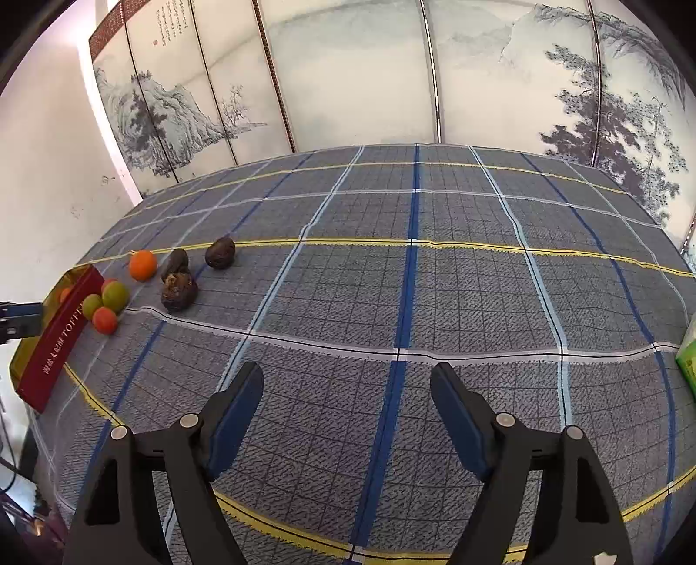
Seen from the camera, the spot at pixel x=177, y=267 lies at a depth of 23 cm.
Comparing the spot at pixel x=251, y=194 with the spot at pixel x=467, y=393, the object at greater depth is the spot at pixel x=251, y=194.
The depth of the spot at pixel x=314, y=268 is 22 cm.
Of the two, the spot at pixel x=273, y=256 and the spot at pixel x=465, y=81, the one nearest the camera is the spot at pixel x=273, y=256.
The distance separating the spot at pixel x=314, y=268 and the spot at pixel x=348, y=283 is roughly 4 cm.
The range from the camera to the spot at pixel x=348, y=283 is 20 cm.
